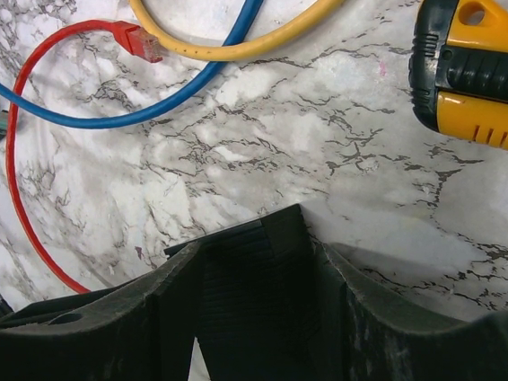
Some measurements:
If this photo were rotated 180 degrees, would the yellow-and-black tool handle end up to the right or left of the red plug?
left
If a divider were set up midway between the red plug and the yellow-and-black tool handle, which compartment would the yellow-and-black tool handle end up in, from the camera's view: left or right?
right
